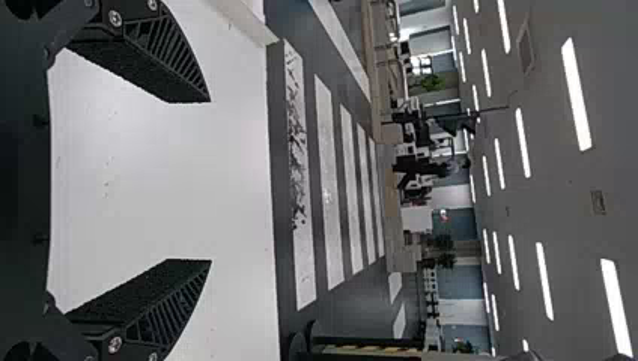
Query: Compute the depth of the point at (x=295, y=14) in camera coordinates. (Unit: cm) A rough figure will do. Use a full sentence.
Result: Looking through the camera, the point at (x=295, y=14) is about 316 cm away.
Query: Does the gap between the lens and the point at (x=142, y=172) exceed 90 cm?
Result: No.
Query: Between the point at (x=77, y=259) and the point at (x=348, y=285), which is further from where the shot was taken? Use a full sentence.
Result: Comparing how far the point at (x=348, y=285) and the point at (x=77, y=259) are from the camera, the farther is the point at (x=348, y=285).
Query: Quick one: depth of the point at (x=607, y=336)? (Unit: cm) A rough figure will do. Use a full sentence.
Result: The distance from the camera to the point at (x=607, y=336) is 355 cm.
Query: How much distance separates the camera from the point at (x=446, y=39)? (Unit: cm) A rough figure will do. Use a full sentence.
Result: The distance from the camera to the point at (x=446, y=39) is 1192 cm.
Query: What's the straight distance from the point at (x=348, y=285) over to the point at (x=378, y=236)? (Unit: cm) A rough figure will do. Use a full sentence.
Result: Going straight from the point at (x=348, y=285) to the point at (x=378, y=236) covers 222 cm.
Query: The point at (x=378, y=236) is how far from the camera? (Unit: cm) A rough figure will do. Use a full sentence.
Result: The estimated depth of the point at (x=378, y=236) from the camera is 592 cm.
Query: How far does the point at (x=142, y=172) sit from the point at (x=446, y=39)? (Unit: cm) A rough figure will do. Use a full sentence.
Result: A string stretched from the point at (x=446, y=39) to the point at (x=142, y=172) would measure 1344 cm.
